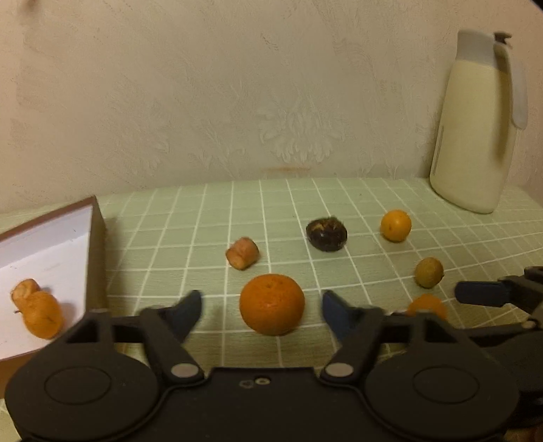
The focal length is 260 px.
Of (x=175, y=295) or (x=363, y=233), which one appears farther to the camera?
(x=363, y=233)

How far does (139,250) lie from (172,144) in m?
0.185

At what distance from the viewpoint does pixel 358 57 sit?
0.314 meters

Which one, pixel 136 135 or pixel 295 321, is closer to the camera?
pixel 295 321

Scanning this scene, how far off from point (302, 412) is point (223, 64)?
14.77 inches

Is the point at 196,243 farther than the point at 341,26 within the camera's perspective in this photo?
No

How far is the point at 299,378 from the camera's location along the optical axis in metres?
0.058

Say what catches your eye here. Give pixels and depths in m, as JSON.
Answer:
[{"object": "white-lined brown box", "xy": [40, 261], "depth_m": 0.225}, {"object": "large mandarin", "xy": [272, 308], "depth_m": 0.155}, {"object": "cream thermos jug", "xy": [477, 120], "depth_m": 0.250}]

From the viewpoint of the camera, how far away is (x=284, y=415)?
0.045 meters

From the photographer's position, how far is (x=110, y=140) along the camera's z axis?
34.2 cm

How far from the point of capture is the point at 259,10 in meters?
0.271

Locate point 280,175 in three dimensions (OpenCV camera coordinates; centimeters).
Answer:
(1.4, -7.1, 40.7)

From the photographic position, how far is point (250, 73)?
32.2 centimetres

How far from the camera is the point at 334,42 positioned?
0.992 feet

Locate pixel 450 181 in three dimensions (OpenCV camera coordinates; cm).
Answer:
(26.4, -6.1, 31.9)

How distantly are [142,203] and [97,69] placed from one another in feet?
0.743

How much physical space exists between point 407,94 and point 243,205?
0.314 metres

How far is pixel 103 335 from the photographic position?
67mm
